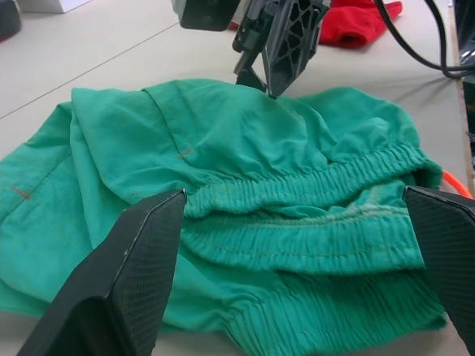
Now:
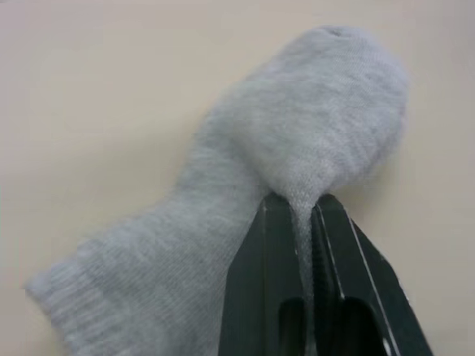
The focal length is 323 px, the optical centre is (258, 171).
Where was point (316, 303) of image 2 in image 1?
on the gripper
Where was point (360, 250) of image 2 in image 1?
on the gripper
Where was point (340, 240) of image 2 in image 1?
on the gripper
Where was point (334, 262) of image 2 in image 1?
on the gripper
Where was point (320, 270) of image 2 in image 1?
on the gripper
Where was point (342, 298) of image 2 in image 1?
on the gripper
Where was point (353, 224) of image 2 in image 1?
on the gripper
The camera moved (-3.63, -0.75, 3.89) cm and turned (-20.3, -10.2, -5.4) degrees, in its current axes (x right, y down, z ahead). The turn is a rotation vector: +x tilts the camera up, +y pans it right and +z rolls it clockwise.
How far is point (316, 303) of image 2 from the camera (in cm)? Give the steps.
Match in image 1: it moves with the camera, so can't triangulate
Depth ≈ 6.8 cm
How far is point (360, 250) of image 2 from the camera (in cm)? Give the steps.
Match in image 1: it moves with the camera, so can't triangulate
Depth ≈ 6.7 cm
